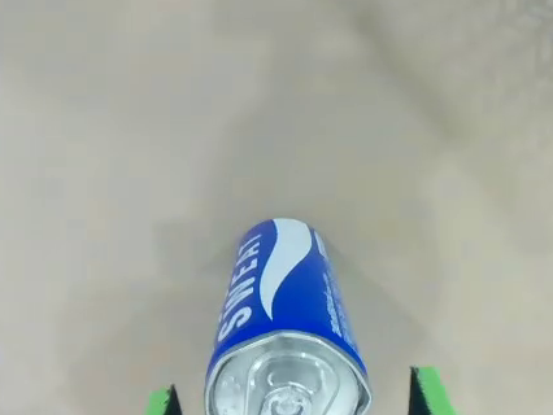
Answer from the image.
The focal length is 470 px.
### The surface at (35, 319) closer than 26 in to the lens?
Yes

### The surface at (479, 30) closer than 4 in to the lens?
No

### The surface at (153, 335) closer than 4.3 in to the lens?
No

### The surface at (197, 313) closer than 21 in to the lens?
Yes

### The surface at (79, 117) closer than 4 in to the lens?
No

### The surface at (196, 237) closer than 20 in to the lens?
Yes

### Say whether the surface at (31, 47) is located less than 4.3 in from the camera that shot this.
No

